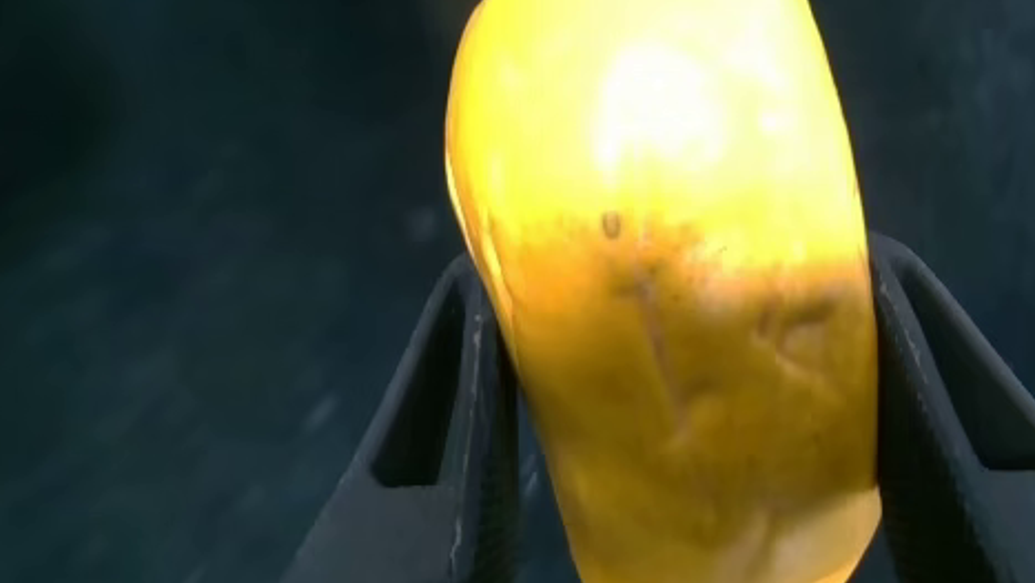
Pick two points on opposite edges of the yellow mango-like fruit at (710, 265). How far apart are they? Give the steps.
Actual size ≈ 4.6 cm
Endpoints: (503, 336), (861, 214)
Size in pixels = √((861 - 503)² + (336 - 214)²) = 378 px
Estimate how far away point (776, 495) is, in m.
0.089
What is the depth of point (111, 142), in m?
0.151
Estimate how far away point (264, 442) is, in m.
0.160
